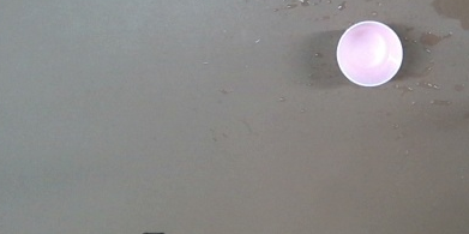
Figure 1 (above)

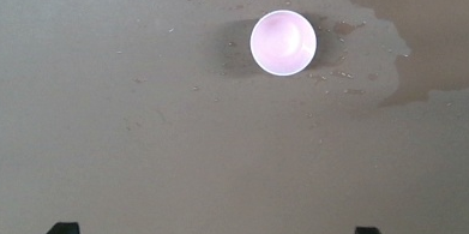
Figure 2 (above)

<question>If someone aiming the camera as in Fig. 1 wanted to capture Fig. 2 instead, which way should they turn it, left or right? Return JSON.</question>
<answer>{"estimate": "right"}</answer>
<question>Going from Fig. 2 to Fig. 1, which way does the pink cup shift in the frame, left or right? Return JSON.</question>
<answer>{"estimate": "right"}</answer>
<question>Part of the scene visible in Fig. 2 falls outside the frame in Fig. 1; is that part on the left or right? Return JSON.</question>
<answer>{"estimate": "right"}</answer>
